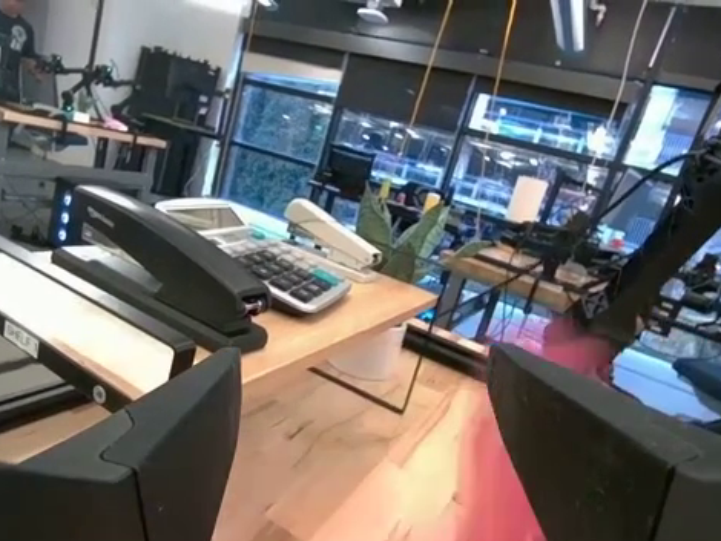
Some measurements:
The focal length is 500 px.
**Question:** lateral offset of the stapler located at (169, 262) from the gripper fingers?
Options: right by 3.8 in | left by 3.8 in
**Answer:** left by 3.8 in

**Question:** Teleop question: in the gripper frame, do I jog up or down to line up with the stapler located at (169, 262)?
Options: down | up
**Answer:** down

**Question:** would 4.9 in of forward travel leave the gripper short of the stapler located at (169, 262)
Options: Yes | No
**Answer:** Yes

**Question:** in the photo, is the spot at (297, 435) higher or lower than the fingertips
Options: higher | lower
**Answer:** lower

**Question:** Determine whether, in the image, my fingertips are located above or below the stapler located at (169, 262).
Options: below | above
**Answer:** below

